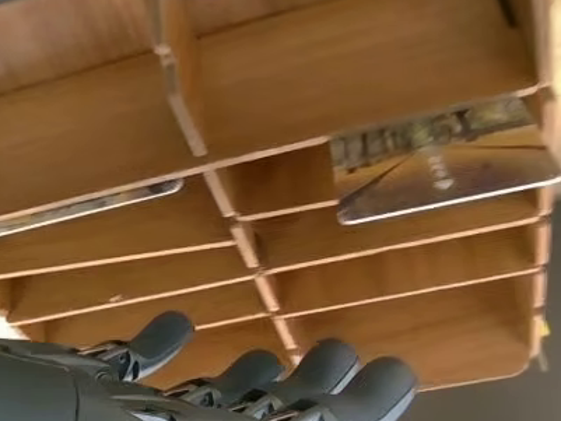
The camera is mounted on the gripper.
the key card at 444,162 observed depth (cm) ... 16.1
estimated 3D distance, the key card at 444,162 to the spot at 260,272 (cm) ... 8.8
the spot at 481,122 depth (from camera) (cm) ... 16.7
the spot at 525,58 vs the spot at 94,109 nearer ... spot at 525,58
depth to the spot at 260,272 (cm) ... 22.3
